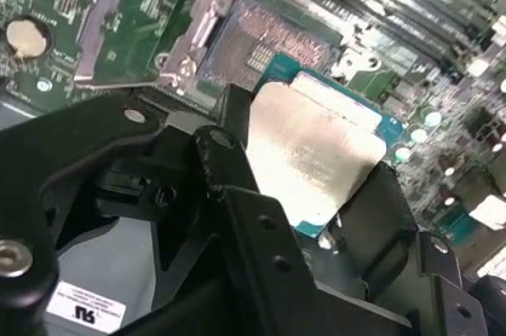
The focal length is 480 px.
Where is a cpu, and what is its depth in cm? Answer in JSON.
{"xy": [314, 156], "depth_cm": 14.4}
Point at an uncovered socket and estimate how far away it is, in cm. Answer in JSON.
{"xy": [277, 32], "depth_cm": 24.0}
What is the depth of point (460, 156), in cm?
28.0
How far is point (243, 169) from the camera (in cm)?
10.3
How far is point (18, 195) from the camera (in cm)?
7.0
